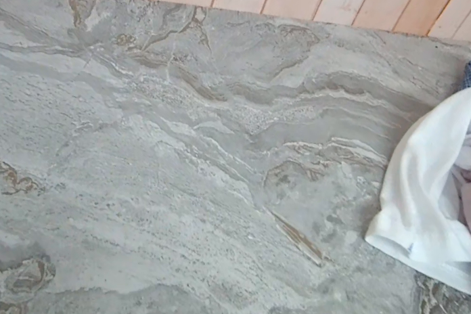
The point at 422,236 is 19 millimetres above the work surface.
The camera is 282 millimetres above the work surface.
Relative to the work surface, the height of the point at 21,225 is 0 millimetres.
